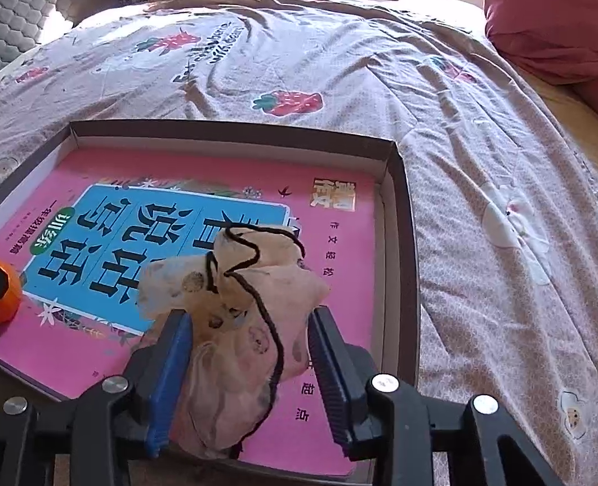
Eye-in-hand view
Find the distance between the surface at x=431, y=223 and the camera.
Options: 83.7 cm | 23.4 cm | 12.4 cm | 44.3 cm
23.4 cm
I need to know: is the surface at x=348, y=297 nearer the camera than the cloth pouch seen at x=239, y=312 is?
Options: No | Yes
No
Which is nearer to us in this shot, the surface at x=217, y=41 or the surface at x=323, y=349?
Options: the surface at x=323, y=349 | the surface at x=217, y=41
the surface at x=323, y=349
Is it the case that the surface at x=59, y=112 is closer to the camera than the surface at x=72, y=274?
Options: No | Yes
No
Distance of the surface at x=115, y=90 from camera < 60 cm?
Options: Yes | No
Yes
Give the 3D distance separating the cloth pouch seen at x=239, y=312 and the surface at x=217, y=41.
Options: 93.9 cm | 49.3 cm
49.3 cm
